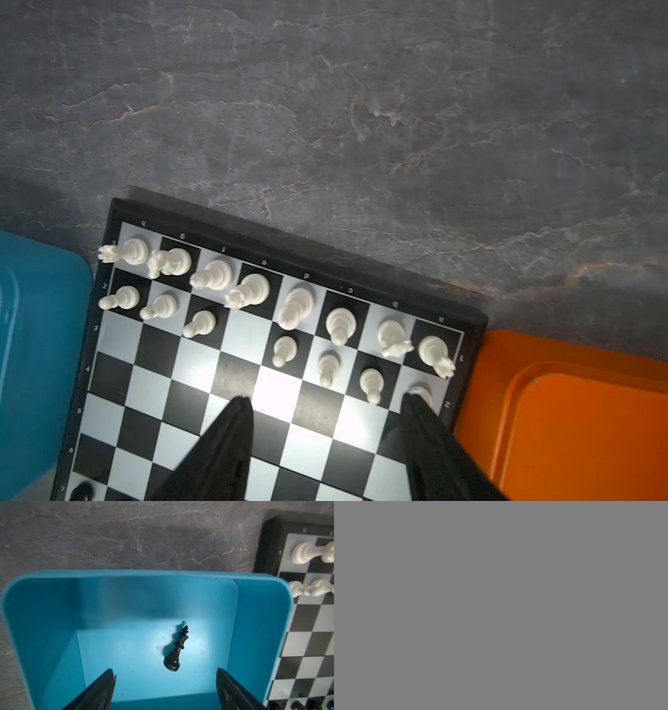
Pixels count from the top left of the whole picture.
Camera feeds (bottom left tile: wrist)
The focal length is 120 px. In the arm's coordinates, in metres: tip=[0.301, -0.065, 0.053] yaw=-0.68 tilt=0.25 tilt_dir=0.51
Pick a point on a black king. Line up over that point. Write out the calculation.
Black king: at (177, 647)
Going straight down, the gripper lands at: (161, 643)
Offset right in the picture ≈ 0.018 m
Offset up in the picture ≈ 0.000 m
Picture right, in the arm's axes = (cos(yaw), sin(yaw)) = (cos(-0.68), sin(-0.68)) = (0.778, -0.629)
Picture up, in the arm's axes = (-sin(yaw), cos(yaw)) = (0.629, 0.778)
Move = offset right × picture right + offset up × picture up = 0.018 × (0.778, -0.629) + 0.000 × (0.629, 0.778) = (0.014, -0.011) m
New position = tip + move = (0.301, -0.065) + (0.014, -0.011) = (0.315, -0.076) m
Distance to move = √(0.014² + (-0.011)²) = 0.018 m
Lined up to begin with (within 0.02 m)? 0.018 < 0.02, so yes
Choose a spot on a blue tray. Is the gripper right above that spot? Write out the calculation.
Blue tray: at (41, 618)
Going straight down, the gripper lands at: (161, 643)
Offset right in the picture ≈ -0.091 m
Offset up in the picture ≈ 0.044 m
Picture right, in the arm's axes = (cos(yaw), sin(yaw)) = (cos(-0.68), sin(-0.68)) = (0.778, -0.629)
Picture up, in the arm's axes = (-sin(yaw), cos(yaw)) = (0.629, 0.778)
Move = offset right × picture right + offset up × picture up = -0.091 × (0.778, -0.629) + 0.044 × (0.629, 0.778) = (-0.043, 0.091) m
New position = tip + move = (0.301, -0.065) + (-0.043, 0.091) = (0.258, 0.026) m
Distance to move = √((-0.043)² + 0.091²) = 0.101 m
Lined up (within 0.02 m)? 0.101 ≥ 0.02, so no
